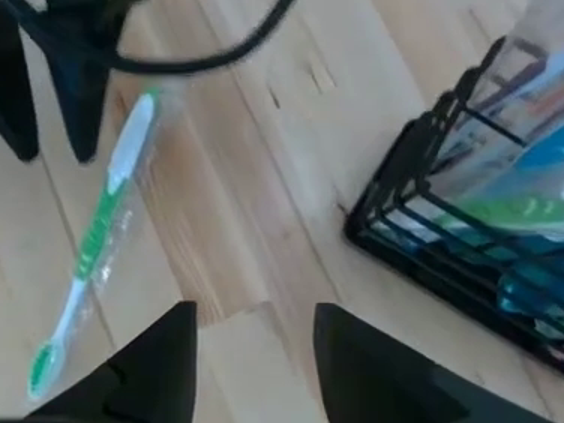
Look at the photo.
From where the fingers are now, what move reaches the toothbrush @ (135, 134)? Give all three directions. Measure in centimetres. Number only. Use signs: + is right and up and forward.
-5.3, +1.4, +18.2
